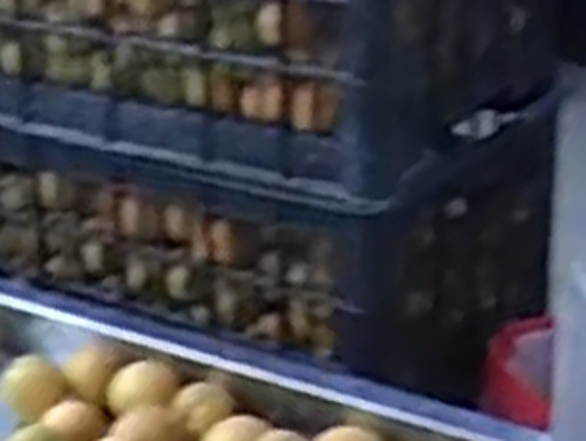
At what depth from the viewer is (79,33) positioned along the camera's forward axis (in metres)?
1.05

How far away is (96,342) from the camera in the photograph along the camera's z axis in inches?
40.40

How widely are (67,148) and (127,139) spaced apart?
63mm

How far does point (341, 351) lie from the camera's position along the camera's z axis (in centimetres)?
107.0

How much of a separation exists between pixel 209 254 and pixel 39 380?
6.94 inches

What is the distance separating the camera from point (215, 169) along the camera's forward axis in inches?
40.89

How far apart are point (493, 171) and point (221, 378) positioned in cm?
32.2

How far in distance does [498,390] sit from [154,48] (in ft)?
1.29

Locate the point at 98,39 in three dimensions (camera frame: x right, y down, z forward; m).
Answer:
(-0.149, -0.139, 1.038)

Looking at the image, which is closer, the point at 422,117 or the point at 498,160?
the point at 422,117

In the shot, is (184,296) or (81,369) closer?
(81,369)

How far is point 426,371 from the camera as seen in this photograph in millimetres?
1073

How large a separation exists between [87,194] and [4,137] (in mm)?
87

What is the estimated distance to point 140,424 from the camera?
35.89 inches

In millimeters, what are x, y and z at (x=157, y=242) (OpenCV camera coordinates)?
(-109, 18, 1100)

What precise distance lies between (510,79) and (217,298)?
0.35m

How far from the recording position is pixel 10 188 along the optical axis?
1.17 m

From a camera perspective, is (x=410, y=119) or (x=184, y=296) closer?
(x=410, y=119)

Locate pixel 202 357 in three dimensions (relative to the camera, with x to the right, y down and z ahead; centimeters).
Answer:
(-6.6, 9.9, 99.2)

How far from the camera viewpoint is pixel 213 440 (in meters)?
0.91

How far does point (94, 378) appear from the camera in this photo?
991 millimetres
